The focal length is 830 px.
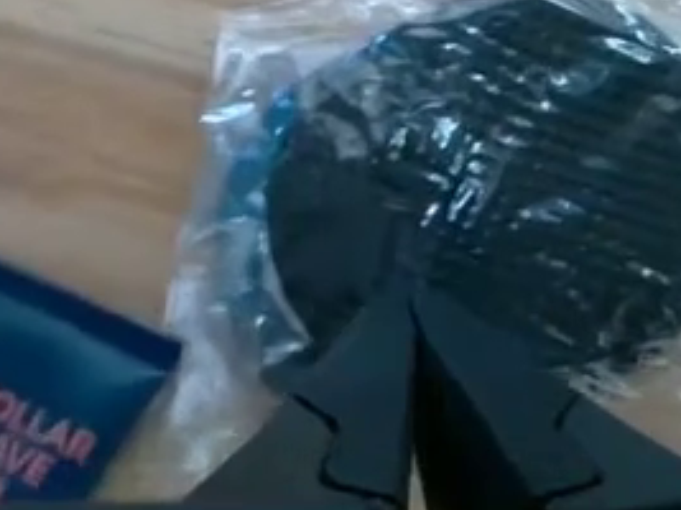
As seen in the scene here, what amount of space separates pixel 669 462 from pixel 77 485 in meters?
0.10

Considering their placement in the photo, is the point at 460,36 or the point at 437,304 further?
the point at 460,36

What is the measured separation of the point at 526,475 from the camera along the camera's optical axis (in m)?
0.06

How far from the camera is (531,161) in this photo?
0.14 metres

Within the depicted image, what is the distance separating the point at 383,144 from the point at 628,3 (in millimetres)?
62

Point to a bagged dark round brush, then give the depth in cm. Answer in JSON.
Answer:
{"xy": [529, 192], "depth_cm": 14.4}

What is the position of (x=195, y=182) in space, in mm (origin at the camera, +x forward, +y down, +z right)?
(156, -14, -27)

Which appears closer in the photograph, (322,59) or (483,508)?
(483,508)

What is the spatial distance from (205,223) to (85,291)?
0.082 feet

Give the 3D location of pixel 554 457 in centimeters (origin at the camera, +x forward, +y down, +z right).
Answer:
(6.4, 1.5, 1.6)

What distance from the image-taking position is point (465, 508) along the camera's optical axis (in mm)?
79

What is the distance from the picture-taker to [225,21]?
0.16 m

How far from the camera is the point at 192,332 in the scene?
15.0cm

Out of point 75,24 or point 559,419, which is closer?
point 559,419

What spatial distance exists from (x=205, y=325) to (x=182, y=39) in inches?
2.18

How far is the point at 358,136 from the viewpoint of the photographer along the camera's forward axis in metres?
0.14

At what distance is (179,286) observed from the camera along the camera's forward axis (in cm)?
15.2

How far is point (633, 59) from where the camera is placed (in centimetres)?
14.5
